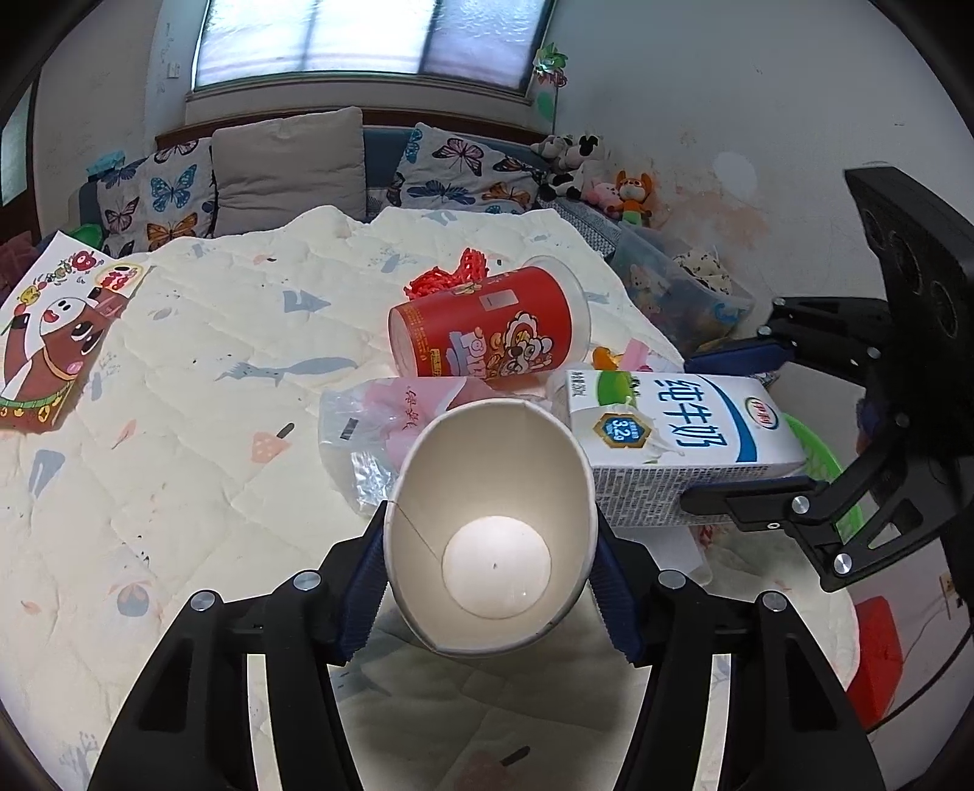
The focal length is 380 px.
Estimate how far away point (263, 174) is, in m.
0.968
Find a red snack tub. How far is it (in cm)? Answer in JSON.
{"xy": [492, 329], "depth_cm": 21.5}
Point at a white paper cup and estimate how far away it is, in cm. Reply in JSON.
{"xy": [487, 536], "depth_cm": 13.6}
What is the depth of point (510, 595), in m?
0.121
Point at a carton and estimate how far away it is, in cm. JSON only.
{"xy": [675, 439], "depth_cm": 13.3}
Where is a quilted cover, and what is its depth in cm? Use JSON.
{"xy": [182, 426], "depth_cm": 18.6}
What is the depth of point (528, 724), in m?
0.126
